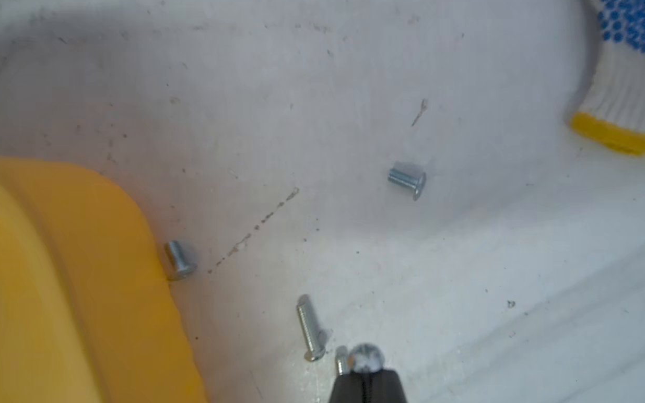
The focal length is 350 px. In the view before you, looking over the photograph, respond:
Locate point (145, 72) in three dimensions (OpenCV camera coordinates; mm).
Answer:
(-75, -53, 162)

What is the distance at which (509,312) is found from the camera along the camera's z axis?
15.3cm

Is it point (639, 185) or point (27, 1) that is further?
point (27, 1)

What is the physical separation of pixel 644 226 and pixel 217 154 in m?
0.193

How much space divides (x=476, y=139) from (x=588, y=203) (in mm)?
57

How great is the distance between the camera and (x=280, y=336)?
168 millimetres

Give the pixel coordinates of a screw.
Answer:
(365, 355)

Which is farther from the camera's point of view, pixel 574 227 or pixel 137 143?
pixel 137 143

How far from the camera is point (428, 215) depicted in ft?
0.501

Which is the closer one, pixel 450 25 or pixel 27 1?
pixel 450 25

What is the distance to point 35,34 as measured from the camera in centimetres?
16.7

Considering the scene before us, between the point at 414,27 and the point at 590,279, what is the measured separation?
0.429 feet

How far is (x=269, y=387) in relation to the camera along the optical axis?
0.560 ft

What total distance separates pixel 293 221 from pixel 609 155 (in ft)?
0.466

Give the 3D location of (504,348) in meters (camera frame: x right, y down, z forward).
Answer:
(0.084, 0.063, 0.155)

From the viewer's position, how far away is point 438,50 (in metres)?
0.144

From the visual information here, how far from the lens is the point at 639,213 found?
0.460 feet

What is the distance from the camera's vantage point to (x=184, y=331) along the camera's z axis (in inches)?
6.78
